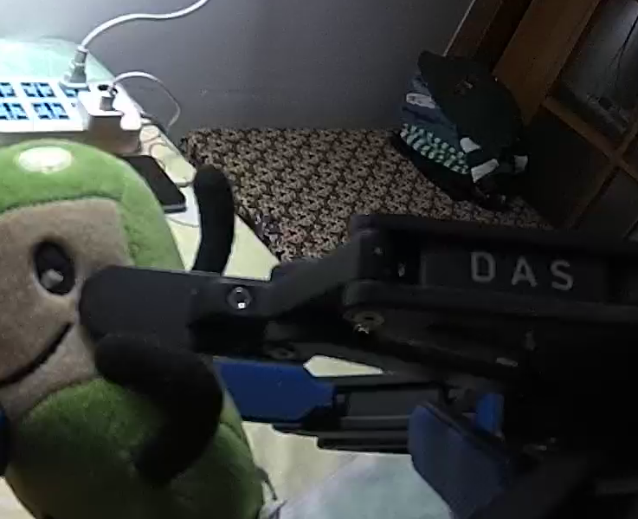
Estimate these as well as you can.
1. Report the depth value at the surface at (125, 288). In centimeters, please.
13.9 centimeters.
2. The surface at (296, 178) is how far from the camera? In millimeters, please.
986 millimeters.
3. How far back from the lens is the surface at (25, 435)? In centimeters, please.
12.7 centimeters.
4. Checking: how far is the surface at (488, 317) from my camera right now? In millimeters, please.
110 millimeters.
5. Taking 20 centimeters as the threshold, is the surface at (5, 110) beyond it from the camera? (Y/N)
Y.
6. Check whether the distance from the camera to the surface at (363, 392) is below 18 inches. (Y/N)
Y.
